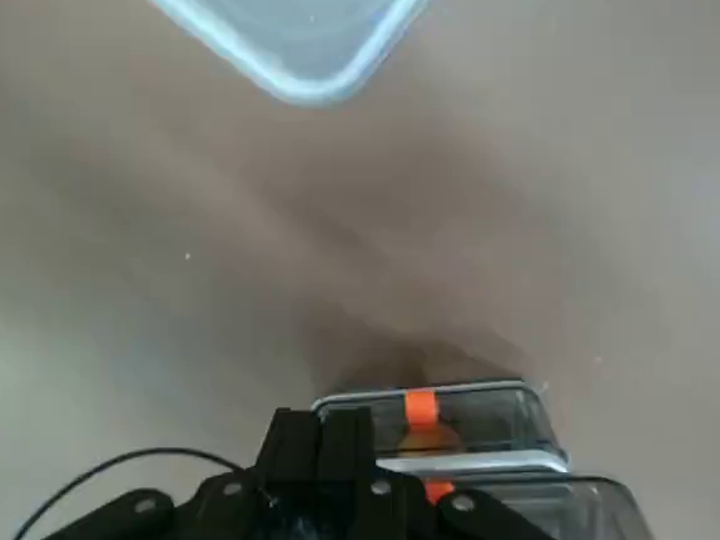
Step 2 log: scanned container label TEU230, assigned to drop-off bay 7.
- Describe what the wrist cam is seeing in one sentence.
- A black gripper with a cable beside it is at the bottom edge, next to clear containers with orange tabs on a plain surface, and the corner of a translucent container or lid shows at the top.
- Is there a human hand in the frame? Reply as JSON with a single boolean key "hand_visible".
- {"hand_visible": false}
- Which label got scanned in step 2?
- TEU230
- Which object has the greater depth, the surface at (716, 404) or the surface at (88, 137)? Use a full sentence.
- Between the surface at (88, 137) and the surface at (716, 404), the one that lies farther from the camera is the surface at (716, 404).
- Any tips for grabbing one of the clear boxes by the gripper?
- Grip it gently by its sides so the clear walls don't crack or flex.
